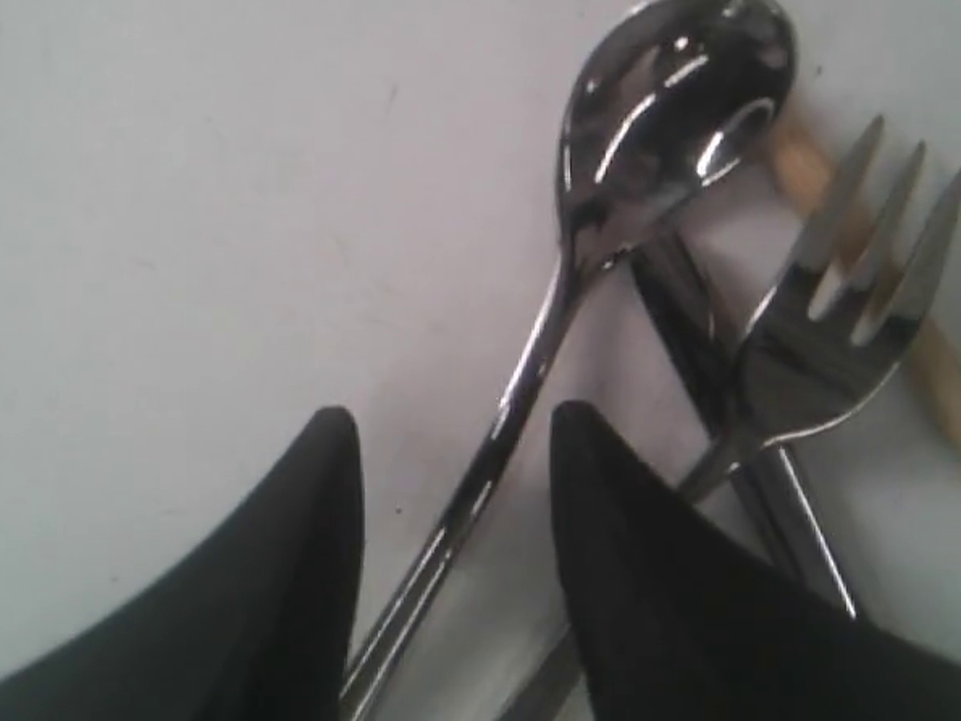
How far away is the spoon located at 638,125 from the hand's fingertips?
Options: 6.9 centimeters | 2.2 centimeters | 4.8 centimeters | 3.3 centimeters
6.9 centimeters
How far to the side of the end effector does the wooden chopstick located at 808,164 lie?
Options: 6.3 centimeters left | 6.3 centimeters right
6.3 centimeters right
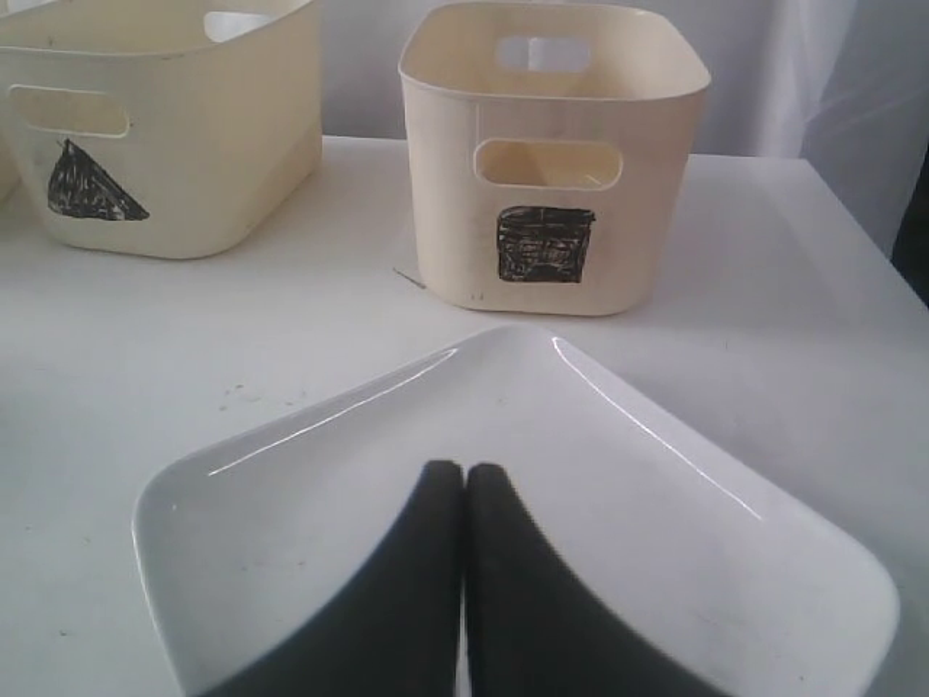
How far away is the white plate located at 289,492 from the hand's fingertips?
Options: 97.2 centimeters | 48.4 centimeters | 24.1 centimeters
24.1 centimeters
